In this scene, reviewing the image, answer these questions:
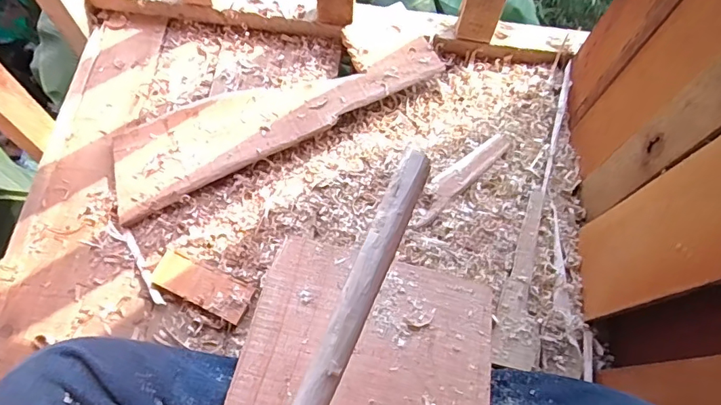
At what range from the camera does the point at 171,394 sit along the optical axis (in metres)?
0.349

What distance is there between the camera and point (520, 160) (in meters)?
0.654

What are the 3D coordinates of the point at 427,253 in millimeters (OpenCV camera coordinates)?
(84, 64, 599)

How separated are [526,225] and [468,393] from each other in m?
0.279

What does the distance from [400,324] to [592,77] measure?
1.418 feet

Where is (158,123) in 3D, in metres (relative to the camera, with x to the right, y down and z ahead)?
(-0.268, -0.105, 0.642)

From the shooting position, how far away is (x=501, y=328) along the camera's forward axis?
554 mm

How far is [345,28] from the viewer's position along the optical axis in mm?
687

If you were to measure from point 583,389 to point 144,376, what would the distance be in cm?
33.7

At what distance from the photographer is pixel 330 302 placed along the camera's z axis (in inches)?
15.75

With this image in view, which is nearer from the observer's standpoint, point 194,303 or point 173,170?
point 194,303

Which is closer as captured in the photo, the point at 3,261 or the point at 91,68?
the point at 3,261

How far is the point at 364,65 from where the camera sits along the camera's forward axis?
67.1cm

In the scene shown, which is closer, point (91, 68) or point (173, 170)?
point (173, 170)

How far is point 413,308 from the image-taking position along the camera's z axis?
41.1 centimetres

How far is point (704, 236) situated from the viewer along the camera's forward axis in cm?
39.1

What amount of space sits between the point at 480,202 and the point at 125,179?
1.495 ft

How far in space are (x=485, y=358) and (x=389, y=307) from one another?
91mm

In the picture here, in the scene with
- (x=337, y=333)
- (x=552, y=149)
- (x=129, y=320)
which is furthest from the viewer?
(x=552, y=149)

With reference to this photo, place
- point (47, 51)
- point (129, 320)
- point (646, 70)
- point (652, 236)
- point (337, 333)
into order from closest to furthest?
point (337, 333), point (652, 236), point (646, 70), point (129, 320), point (47, 51)

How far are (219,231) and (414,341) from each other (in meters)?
0.317

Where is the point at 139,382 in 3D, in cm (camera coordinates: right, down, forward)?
(-15.7, 12.8, 34.1)

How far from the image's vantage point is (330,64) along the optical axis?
0.713 meters
